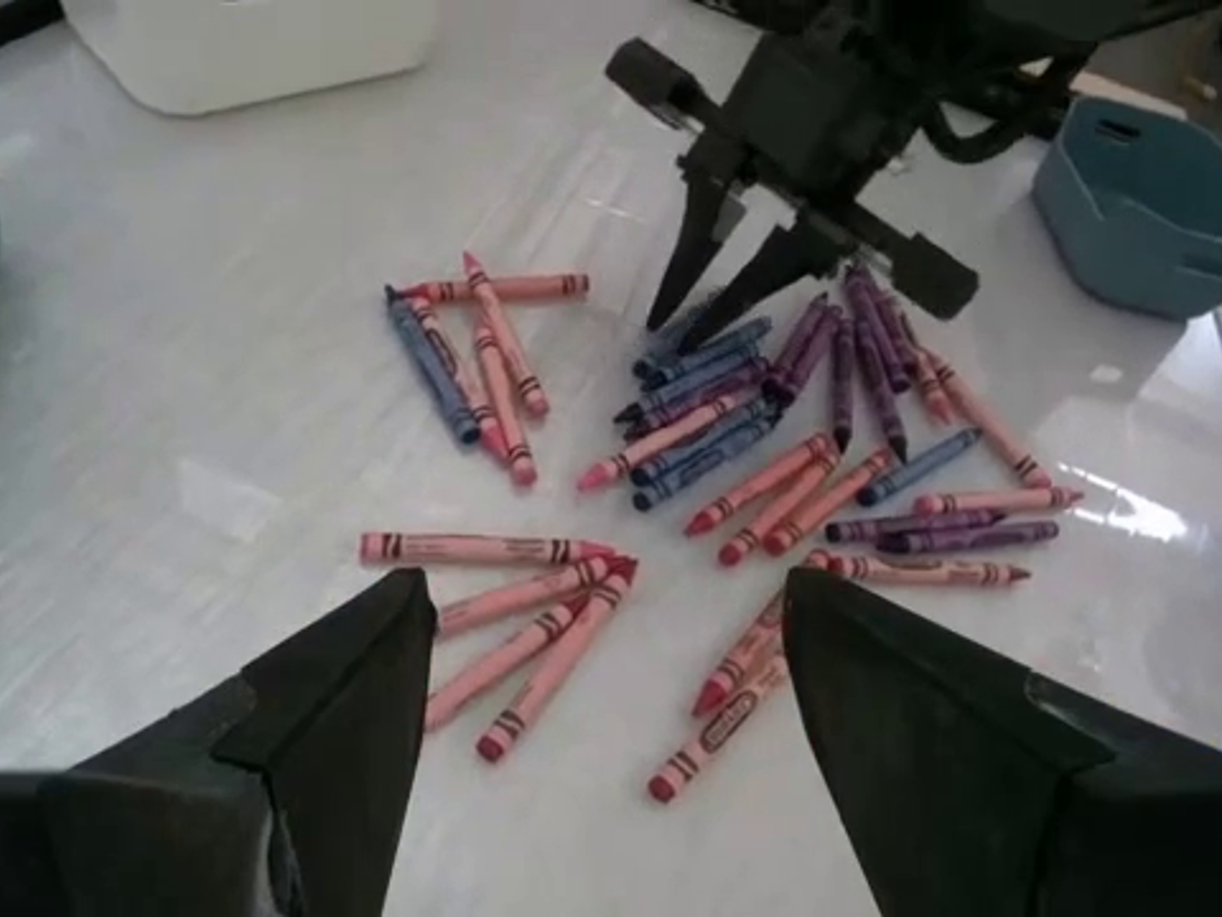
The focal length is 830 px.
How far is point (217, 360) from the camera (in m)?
0.34
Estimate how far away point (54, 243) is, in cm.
36.6
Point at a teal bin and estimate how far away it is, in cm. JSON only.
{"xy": [1172, 233], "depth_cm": 49.6}
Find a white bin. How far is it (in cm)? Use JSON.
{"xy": [204, 54], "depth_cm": 42.4}
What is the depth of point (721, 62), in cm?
66.4
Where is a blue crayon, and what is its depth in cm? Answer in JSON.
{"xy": [963, 441], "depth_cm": 40.6}
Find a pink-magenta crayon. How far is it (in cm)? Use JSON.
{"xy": [385, 546], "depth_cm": 29.9}
